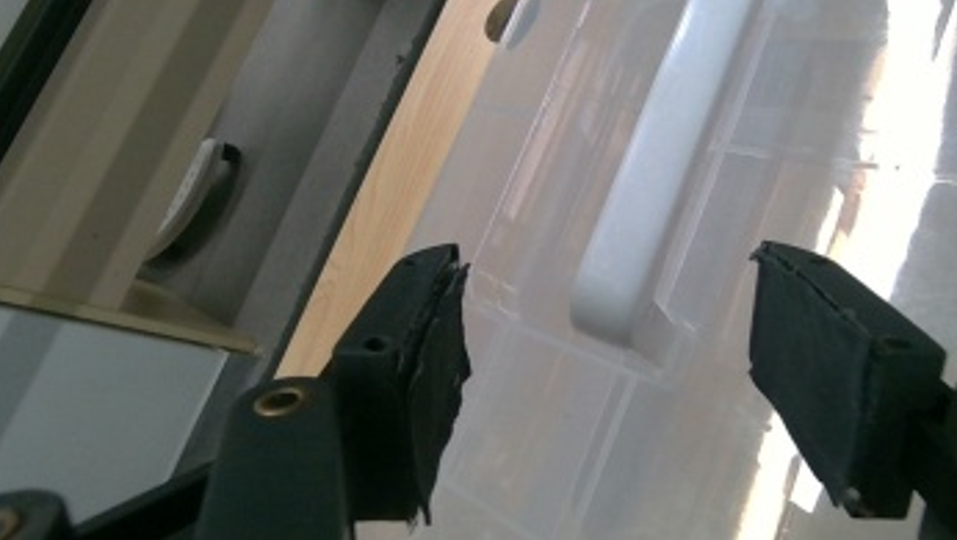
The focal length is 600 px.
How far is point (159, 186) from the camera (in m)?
1.239
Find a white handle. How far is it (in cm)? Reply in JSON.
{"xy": [609, 289], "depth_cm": 10.4}
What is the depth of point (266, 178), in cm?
169.5
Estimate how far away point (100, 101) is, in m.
1.129
